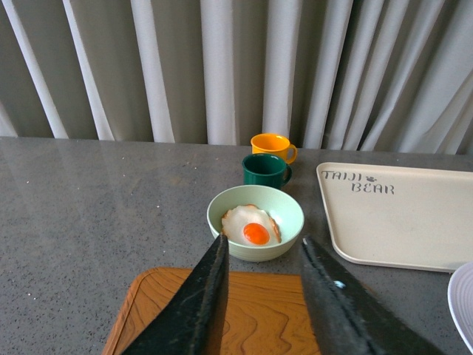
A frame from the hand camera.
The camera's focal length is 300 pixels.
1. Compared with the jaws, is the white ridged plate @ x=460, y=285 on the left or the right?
right
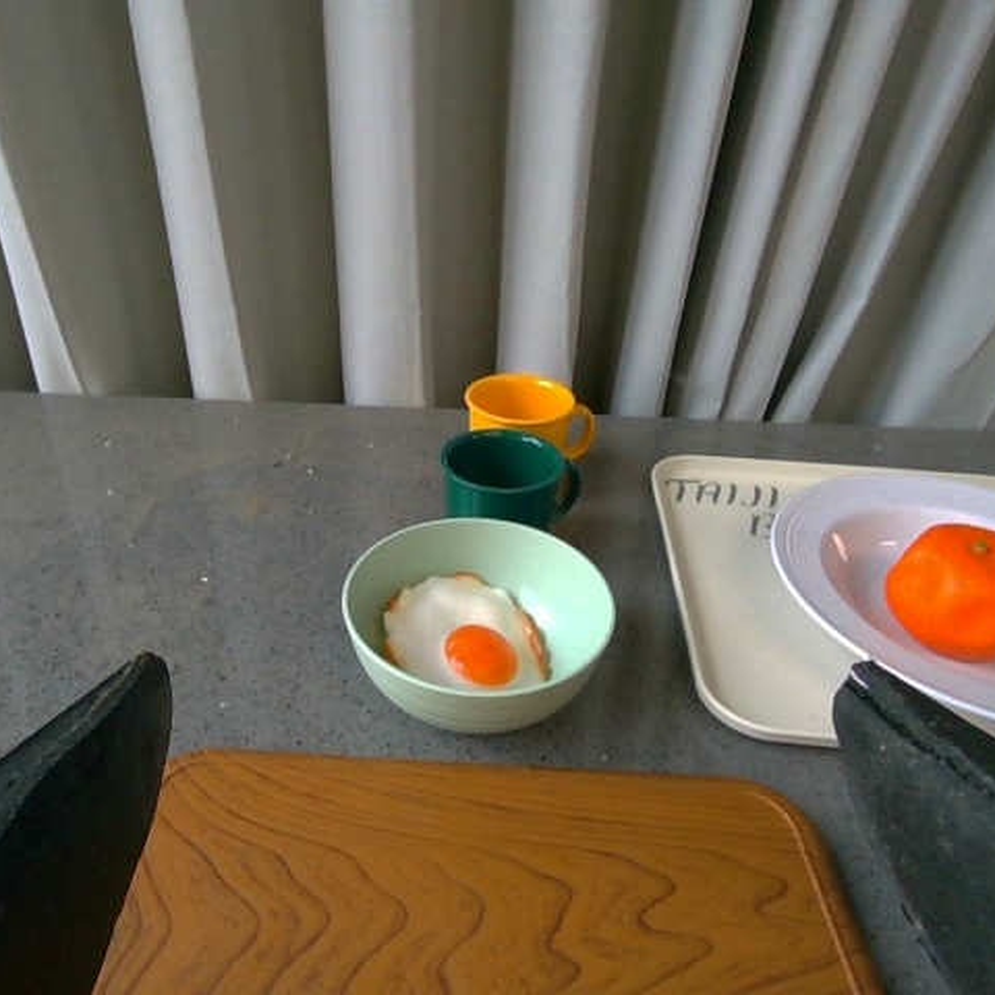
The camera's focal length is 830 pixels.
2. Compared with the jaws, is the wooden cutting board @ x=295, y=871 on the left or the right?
left
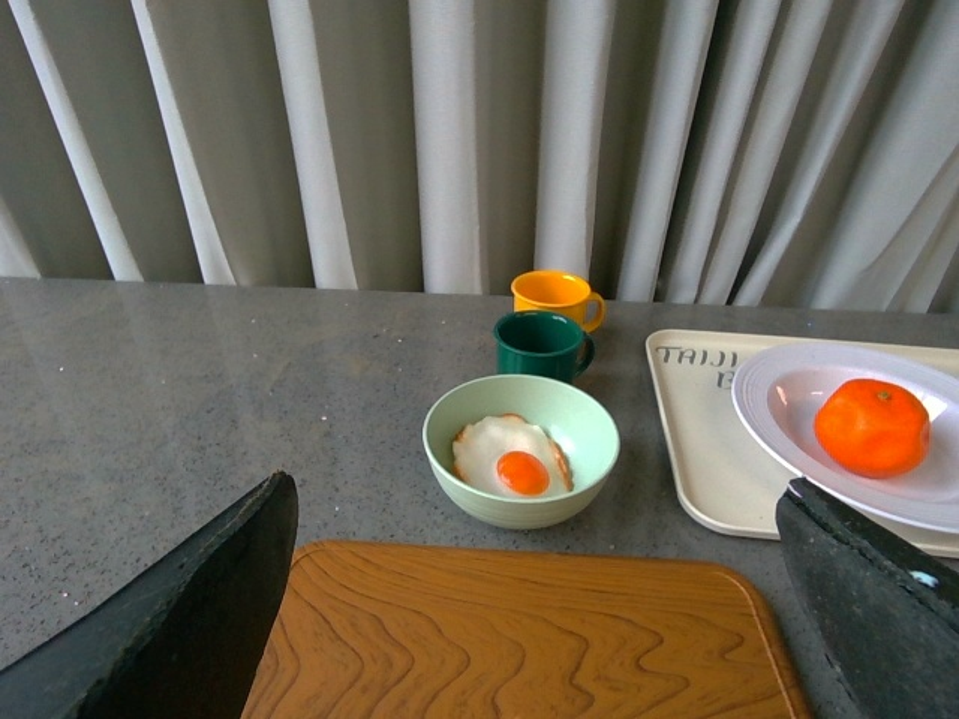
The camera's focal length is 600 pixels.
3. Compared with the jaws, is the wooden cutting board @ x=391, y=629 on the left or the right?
left
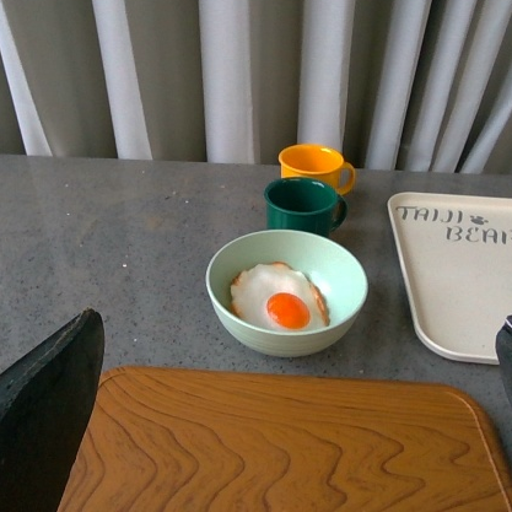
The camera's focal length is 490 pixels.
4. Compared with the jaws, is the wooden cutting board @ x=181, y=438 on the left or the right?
left
